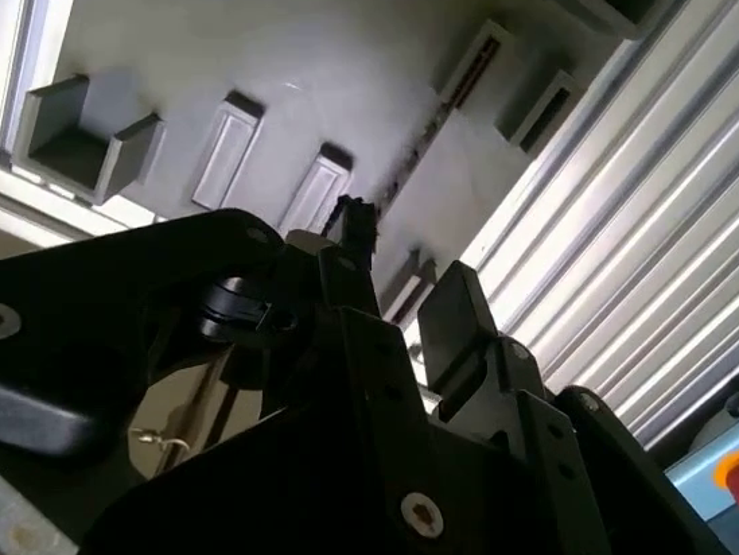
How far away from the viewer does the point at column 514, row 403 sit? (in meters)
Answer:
0.094 meters
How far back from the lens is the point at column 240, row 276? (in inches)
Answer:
3.8 inches
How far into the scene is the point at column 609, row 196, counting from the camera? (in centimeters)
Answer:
26.6 centimeters
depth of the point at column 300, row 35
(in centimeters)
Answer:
22.7 centimeters
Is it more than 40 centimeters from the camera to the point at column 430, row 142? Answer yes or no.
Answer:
no
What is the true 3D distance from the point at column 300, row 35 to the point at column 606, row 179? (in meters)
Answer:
0.161 meters
